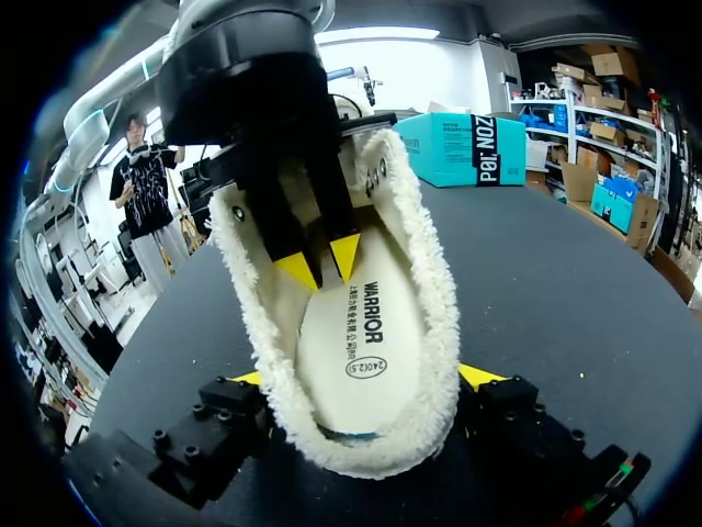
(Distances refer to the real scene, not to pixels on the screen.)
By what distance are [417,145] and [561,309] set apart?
0.44m

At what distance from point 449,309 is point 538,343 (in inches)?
3.31

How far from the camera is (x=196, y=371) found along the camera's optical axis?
0.12 meters

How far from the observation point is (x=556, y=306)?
0.12 meters

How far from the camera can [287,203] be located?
134mm

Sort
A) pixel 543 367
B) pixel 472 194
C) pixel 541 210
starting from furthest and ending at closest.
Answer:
pixel 472 194
pixel 541 210
pixel 543 367

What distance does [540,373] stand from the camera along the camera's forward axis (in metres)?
0.09

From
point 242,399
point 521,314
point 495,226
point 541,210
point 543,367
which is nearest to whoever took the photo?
point 242,399

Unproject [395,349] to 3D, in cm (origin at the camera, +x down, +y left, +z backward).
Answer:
(2.9, -1.2, -9.3)

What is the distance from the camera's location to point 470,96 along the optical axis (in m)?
2.42

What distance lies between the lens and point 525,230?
22.4 centimetres

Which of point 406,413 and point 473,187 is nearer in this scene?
point 406,413

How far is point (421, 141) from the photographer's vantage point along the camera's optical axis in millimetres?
394

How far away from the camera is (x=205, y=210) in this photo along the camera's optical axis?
6.088 ft

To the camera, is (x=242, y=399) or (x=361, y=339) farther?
(x=361, y=339)

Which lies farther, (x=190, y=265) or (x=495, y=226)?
(x=190, y=265)

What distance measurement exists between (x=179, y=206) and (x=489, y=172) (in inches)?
115.01

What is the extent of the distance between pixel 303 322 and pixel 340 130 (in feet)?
0.37

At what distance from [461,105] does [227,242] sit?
3.87 m

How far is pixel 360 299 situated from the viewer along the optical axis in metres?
0.13

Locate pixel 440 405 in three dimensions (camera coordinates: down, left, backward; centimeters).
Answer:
(4.1, -2.4, -6.4)

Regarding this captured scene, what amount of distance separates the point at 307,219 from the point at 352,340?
0.10 metres

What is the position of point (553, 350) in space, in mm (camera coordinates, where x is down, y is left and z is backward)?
(42, -111, -99)
